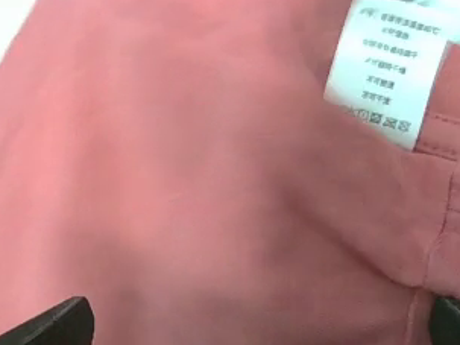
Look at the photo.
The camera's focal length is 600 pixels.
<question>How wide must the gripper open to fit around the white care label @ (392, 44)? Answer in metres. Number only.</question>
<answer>0.027</answer>
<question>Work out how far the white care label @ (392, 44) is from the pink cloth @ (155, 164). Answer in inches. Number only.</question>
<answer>2.8</answer>
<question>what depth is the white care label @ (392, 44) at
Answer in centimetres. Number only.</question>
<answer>15.6</answer>
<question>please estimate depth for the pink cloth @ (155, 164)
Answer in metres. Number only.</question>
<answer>0.165</answer>
